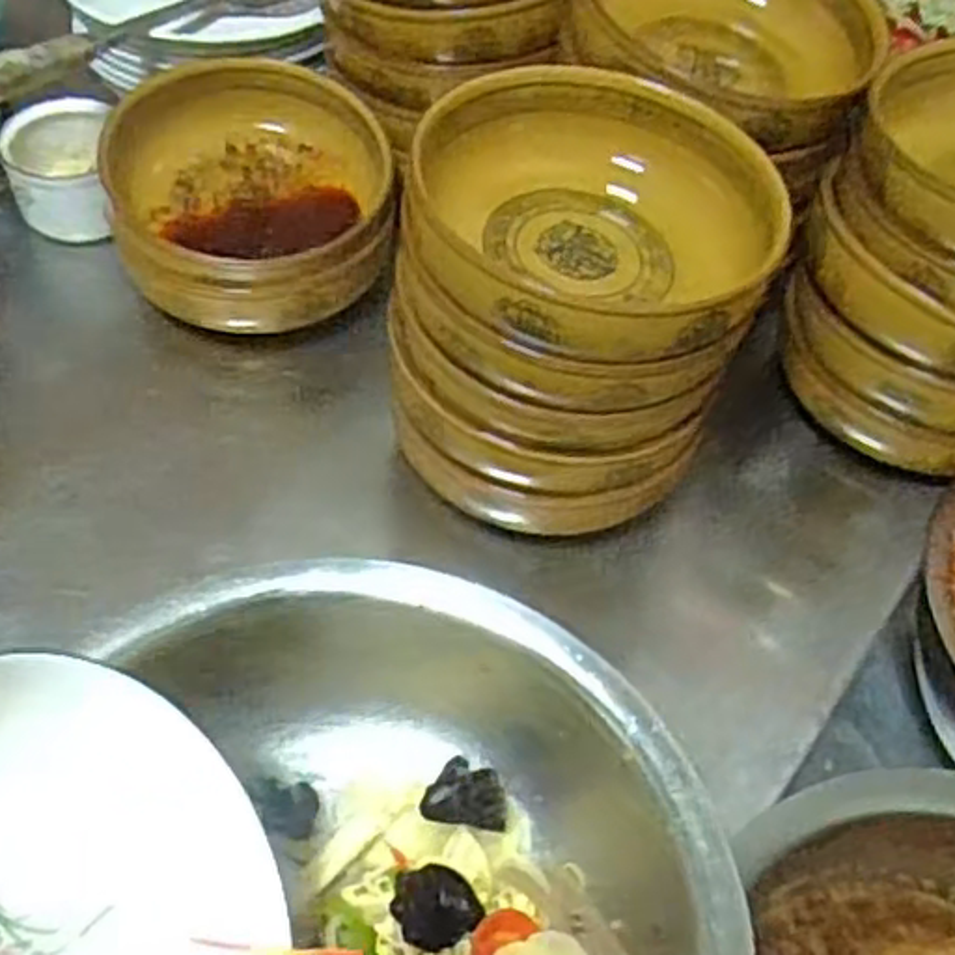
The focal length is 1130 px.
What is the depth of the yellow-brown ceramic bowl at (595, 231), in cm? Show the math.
Edge pixels: (401, 212), (791, 212)
True span ≈ 20.5 cm
Apparent span = 791 - 401 = 390 px
Distance = focal length · true span / apparent span = 1130 · 20.5 / 390 = 59.4 cm
